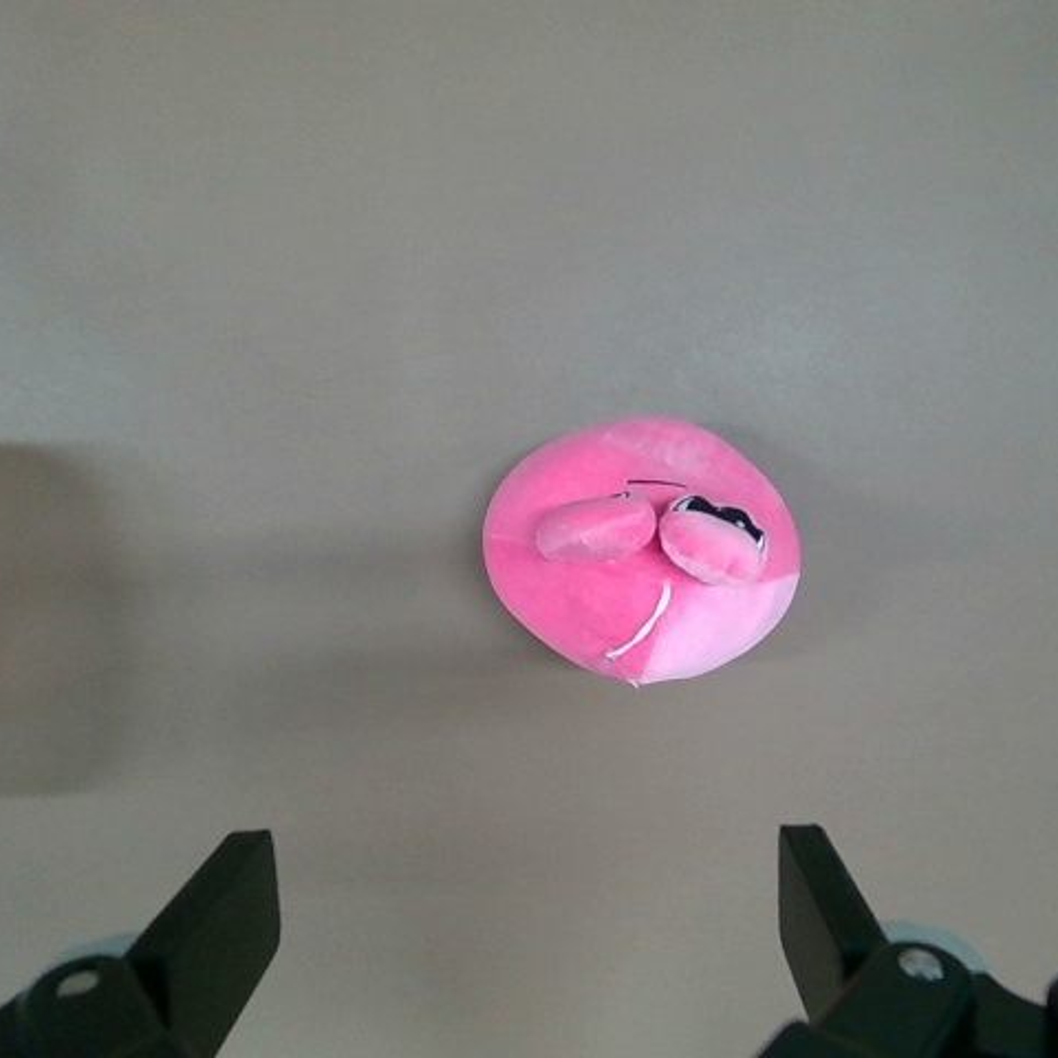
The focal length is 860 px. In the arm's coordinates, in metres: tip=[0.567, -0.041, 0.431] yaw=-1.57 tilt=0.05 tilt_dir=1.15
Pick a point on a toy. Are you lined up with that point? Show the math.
Toy: at (640, 545)
Where the gripper would land: (585, 591)
Gap right in the picture ~ 0.029 m
Gap up in the picture ~ 0.028 m
Picture right, in the arm's axes = (cos(yaw), sin(yaw)) = (cos(-1.57), sin(-1.57)) = (0.001, -1.000)
Picture up, in the arm's axes = (-sin(yaw), cos(yaw)) = (1.000, 0.001)
Move = gap right * picture right + gap up * picture up = 0.029 * (0.001, -1.000) + 0.028 * (1.000, 0.001) = (0.028, -0.029) m
New position = tip + move = (0.567, -0.041) + (0.028, -0.029) = (0.595, -0.070) m
Distance to move = sqrt(0.028**2 + (-0.029)**2) = 0.040 m
Lined up (within 0.02 m)? 0.040 >= 0.02, so no
